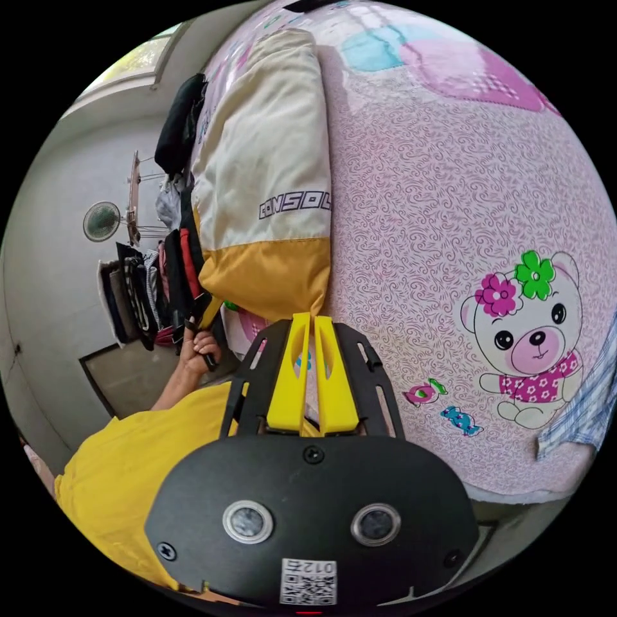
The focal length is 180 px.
[request] Could you estimate how far pixel (x=393, y=246) is from the camera? Give it in centimeters. A rough figure will do.
[reply] 13 centimeters.
[request] Tell me the distance from the viewpoint to pixel (x=430, y=410). Give it in centimeters. A rough figure will do.
[reply] 13 centimeters.
[request] What's the distance to pixel (x=272, y=241) from the camera position? Give it in centimeters. A rough figure will do.
[reply] 17 centimeters.
